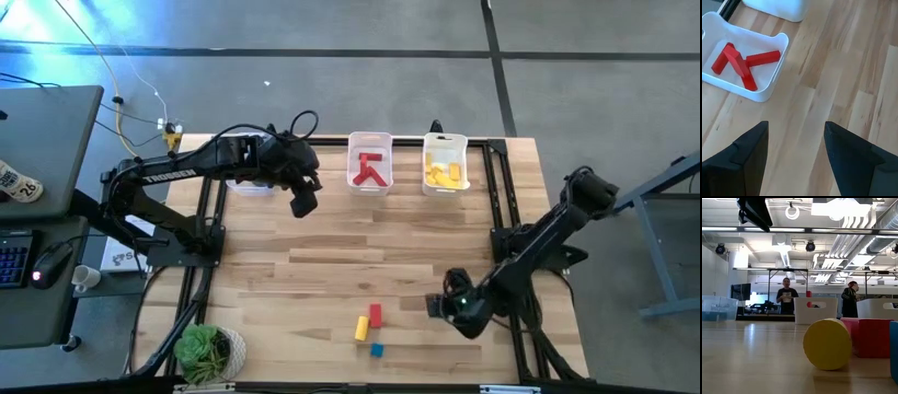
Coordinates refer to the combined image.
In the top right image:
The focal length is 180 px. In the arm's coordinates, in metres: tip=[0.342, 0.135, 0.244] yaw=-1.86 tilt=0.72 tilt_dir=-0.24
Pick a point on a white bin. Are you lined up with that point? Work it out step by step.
White bin: pixel (766, 90)
Going straight down, the gripper lands at: (795, 156)
Gap right in the picture: about -0.050 m
Gap up in the picture: about 0.109 m
Picture right, in the arm's axes = (cos(yaw), sin(yaw)) = (cos(-1.86), sin(-1.86)) = (-0.285, -0.958)
Picture up, in the arm's axes = (-sin(yaw), cos(yaw)) = (0.958, -0.285)
Move = gap right * picture right + gap up * picture up = -0.050 * (-0.285, -0.958) + 0.109 * (0.958, -0.285) = (0.119, 0.017) m
New position = tip + move = (0.342, 0.135) + (0.119, 0.017) = (0.461, 0.152) m
Length of the move = sqrt(0.119^2 + 0.017^2) = 0.120 m
Lined up (within 0.02 m)? 0.120 >= 0.02, so no
